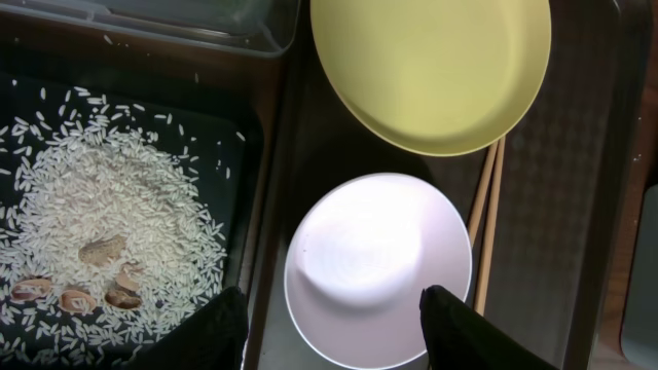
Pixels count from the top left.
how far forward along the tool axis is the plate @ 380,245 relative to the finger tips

13.0 cm

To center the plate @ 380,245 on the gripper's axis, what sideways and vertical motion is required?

right: 3.7 cm; down: 7.5 cm

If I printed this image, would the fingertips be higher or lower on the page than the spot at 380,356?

higher

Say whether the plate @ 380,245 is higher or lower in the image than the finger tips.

higher

